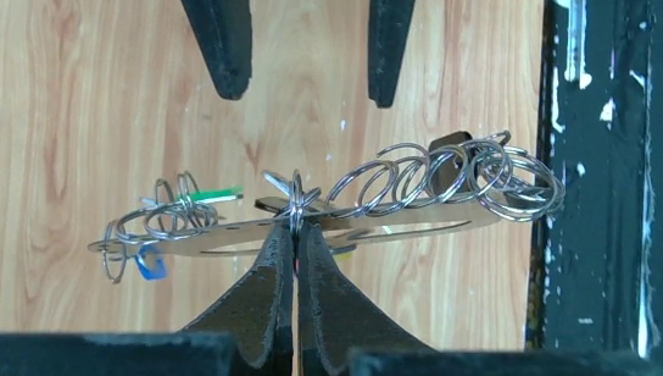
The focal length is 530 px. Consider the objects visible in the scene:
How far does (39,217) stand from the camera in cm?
40.5

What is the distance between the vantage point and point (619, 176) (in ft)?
1.231

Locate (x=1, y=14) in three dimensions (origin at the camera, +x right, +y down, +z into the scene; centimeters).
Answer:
(-27.0, -14.2, 40.9)

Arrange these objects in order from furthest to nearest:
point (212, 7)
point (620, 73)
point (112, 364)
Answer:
point (620, 73) > point (212, 7) > point (112, 364)

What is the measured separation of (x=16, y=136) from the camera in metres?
0.407

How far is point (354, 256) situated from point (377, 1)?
0.974ft

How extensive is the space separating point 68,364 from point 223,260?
0.370 meters

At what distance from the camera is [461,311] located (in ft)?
1.255

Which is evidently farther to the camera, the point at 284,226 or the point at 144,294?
the point at 144,294

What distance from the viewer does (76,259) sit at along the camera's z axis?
0.403m

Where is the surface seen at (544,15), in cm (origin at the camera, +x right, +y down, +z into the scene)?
(15.2, -12.4, 38.3)

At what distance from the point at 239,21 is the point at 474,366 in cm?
10.6

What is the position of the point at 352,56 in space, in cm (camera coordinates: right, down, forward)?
(1.5, -9.7, 39.0)

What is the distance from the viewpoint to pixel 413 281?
0.385 metres

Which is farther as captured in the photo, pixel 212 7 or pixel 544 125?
pixel 544 125

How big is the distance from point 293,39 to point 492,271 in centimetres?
22.2

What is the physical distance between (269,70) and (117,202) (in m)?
0.156

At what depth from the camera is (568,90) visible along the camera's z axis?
1.247ft

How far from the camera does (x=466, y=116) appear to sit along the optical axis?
1.259 feet

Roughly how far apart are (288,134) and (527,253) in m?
0.190

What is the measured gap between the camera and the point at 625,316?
0.373 m

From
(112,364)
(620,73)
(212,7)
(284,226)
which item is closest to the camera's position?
(112,364)

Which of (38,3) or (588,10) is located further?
(38,3)
